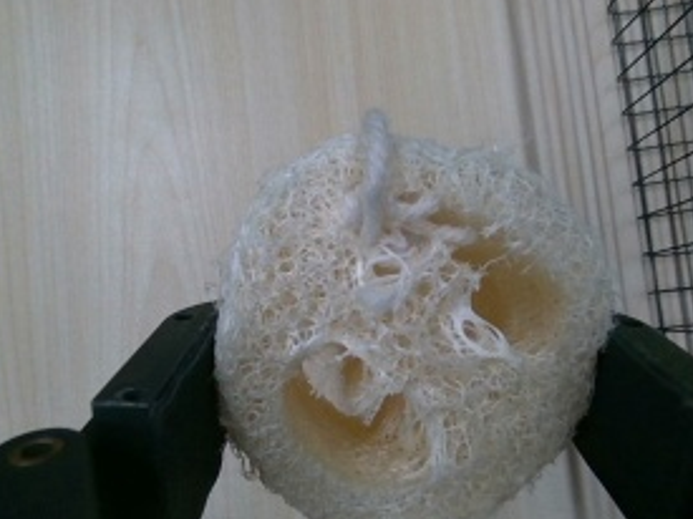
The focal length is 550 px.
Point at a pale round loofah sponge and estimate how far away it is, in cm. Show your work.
Location: (417, 301)
Endpoints: (220, 308), (591, 367)
Size in the image = √((591 - 220)² + (367 - 308)²) = 376 px
Real size ≈ 5.0 cm
Depth = focal length · real size / size in the image = 550 · 5.0 / 376 = 7.3 cm
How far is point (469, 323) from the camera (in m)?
0.070
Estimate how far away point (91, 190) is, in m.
0.202
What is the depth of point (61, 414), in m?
0.197
